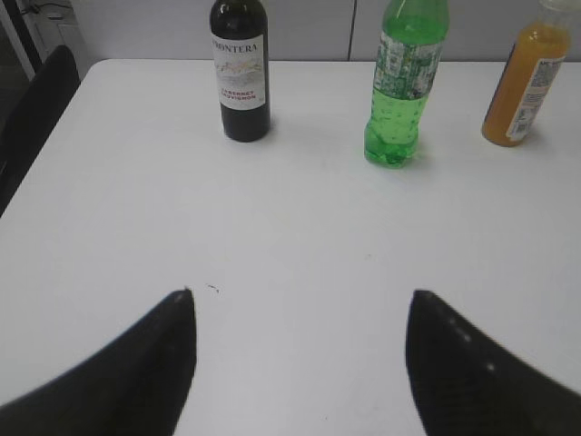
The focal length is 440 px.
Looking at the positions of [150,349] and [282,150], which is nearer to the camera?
[150,349]

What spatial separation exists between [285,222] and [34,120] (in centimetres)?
36.4

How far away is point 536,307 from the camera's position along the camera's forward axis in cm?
39.2

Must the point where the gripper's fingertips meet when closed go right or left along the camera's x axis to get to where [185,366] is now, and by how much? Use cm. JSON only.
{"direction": "left", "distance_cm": 2.8}

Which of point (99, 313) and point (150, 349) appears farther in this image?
point (99, 313)

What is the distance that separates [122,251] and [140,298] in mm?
59

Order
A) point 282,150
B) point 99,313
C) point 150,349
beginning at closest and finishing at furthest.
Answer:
point 150,349 < point 99,313 < point 282,150

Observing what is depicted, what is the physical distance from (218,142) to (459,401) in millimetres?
490

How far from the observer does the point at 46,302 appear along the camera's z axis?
0.387 m

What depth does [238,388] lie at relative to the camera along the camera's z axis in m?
0.341

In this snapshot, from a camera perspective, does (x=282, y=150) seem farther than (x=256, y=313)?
Yes

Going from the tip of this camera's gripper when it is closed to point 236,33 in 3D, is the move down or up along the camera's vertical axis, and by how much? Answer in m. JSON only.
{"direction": "up", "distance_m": 0.203}

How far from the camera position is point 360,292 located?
15.75 inches

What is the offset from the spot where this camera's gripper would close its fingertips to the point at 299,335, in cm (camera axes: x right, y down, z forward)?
(0.3, 7.6, 25.1)

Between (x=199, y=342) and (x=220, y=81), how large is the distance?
0.919 ft

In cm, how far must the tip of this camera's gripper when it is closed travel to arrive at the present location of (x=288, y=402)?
24.3

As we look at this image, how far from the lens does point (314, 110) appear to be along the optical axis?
0.598 meters

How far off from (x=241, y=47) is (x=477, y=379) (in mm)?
427

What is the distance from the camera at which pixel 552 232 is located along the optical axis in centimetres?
45.1

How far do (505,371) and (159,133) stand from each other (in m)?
0.529

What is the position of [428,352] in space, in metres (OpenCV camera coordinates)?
(0.031, 0.034, 0.103)

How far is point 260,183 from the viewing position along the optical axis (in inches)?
19.55

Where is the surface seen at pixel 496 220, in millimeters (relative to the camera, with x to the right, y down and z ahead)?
(209, 15, 463)

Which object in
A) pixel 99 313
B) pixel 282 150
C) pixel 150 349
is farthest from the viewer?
pixel 282 150

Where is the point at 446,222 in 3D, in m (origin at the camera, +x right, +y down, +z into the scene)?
(0.158, 0.018, 0.460)

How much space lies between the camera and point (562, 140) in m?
0.560

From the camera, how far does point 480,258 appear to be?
429 millimetres
